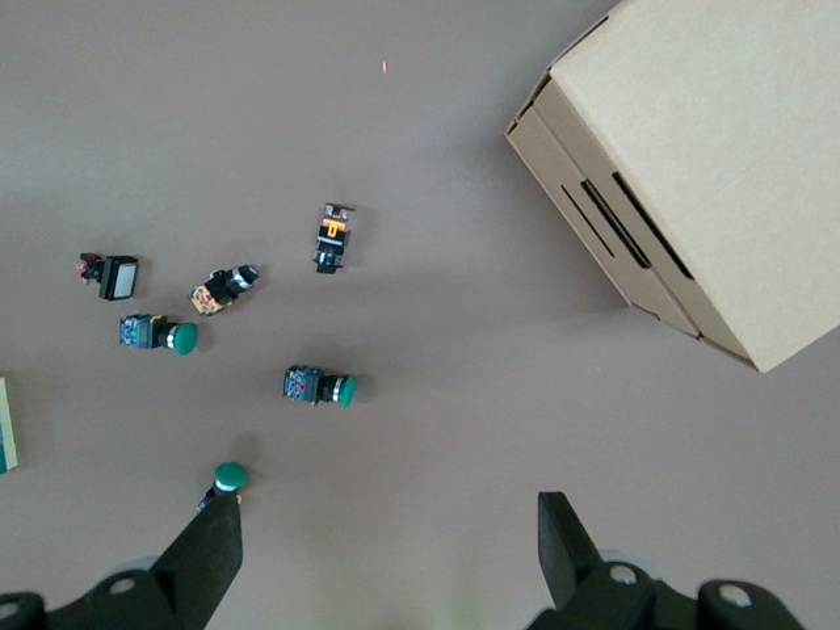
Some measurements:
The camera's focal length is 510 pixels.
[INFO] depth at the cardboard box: 30.8 cm
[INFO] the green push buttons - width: 4.0 cm
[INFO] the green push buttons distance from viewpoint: 59.1 cm
